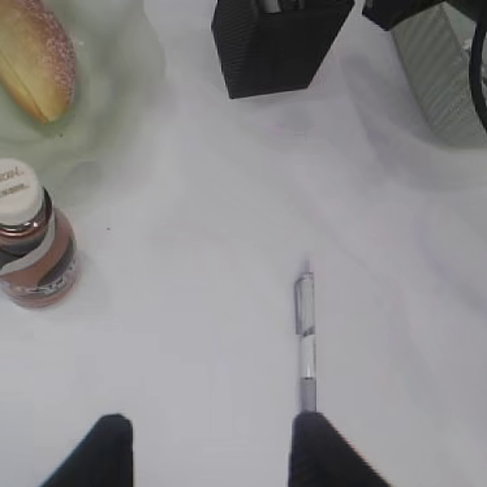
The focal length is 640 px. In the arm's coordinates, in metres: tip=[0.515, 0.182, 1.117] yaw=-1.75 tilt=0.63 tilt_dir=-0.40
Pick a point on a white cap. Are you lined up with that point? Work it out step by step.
White cap: at (8, 189)
Going straight down, the gripper lands at: (127, 454)
Offset right in the picture ~ -0.072 m
Offset up in the picture ~ 0.130 m
Picture right, in the arm's axes = (cos(yaw), sin(yaw)) = (cos(-1.75), sin(-1.75)) = (-0.178, -0.984)
Picture up, in the arm's axes = (-sin(yaw), cos(yaw)) = (0.984, -0.178)
Move = offset right * picture right + offset up * picture up = -0.072 * (-0.178, -0.984) + 0.130 * (0.984, -0.178) = (0.141, 0.048) m
Goal = tip + move = (0.515, 0.182) + (0.141, 0.048) = (0.656, 0.230) m
Distance to move = sqrt(0.141**2 + 0.048**2) = 0.149 m
Lined up (within 0.02 m)? 0.149 >= 0.02, so no
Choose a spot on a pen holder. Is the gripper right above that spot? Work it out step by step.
Pen holder: at (271, 52)
Going straight down, the gripper lands at: (127, 454)
Offset right in the picture ~ 0.095 m
Offset up in the picture ~ 0.295 m
Picture right, in the arm's axes = (cos(yaw), sin(yaw)) = (cos(-1.75), sin(-1.75)) = (-0.178, -0.984)
Picture up, in the arm's axes = (-sin(yaw), cos(yaw)) = (0.984, -0.178)
Move = offset right * picture right + offset up * picture up = 0.095 * (-0.178, -0.984) + 0.295 * (0.984, -0.178) = (0.273, -0.146) m
Goal = tip + move = (0.515, 0.182) + (0.273, -0.146) = (0.788, 0.036) m
Distance to move = sqrt(0.273**2 + (-0.146)**2) = 0.310 m
Lined up (within 0.02 m)? 0.310 >= 0.02, so no
